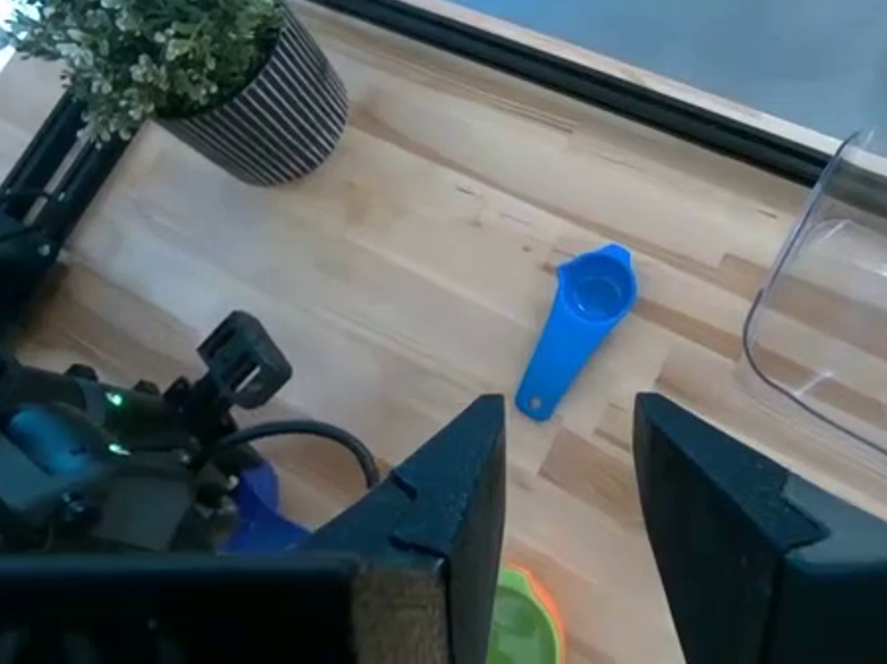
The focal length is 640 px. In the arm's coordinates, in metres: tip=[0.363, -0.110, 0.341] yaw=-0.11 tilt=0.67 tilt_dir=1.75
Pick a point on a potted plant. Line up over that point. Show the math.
Potted plant: at (190, 42)
Going straight down, the gripper lands at: (643, 475)
Offset right in the image ≈ -0.243 m
Offset up in the image ≈ 0.241 m
Image right, in the arm's axes = (cos(yaw), sin(yaw)) = (cos(-0.11), sin(-0.11)) = (0.994, -0.110)
Image up, in the arm's axes = (-sin(yaw), cos(yaw)) = (0.110, 0.994)
Move = offset right × image right + offset up × image up = -0.243 × (0.994, -0.110) + 0.241 × (0.110, 0.994) = (-0.215, 0.266) m
Goal = tip + move = (0.363, -0.110) + (-0.215, 0.266) = (0.148, 0.156) m
Distance to move = √((-0.215)² + 0.266²) = 0.342 m
Lined up before moving (within 0.02 m)? 0.342 ≥ 0.02, so no
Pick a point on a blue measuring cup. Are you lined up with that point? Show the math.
Blue measuring cup: at (573, 329)
Going straight down, the gripper lands at: (643, 475)
Offset right in the image ≈ -0.042 m
Offset up in the image ≈ 0.099 m
Image right, in the arm's axes = (cos(yaw), sin(yaw)) = (cos(-0.11), sin(-0.11)) = (0.994, -0.110)
Image up, in the arm's axes = (-sin(yaw), cos(yaw)) = (0.110, 0.994)
Move = offset right × image right + offset up × image up = -0.042 × (0.994, -0.110) + 0.099 × (0.110, 0.994) = (-0.031, 0.103) m
Goal = tip + move = (0.363, -0.110) + (-0.031, 0.103) = (0.332, -0.007) m
Distance to move = √((-0.031)² + 0.103²) = 0.108 m
Lined up (within 0.02 m)? 0.108 ≥ 0.02, so no
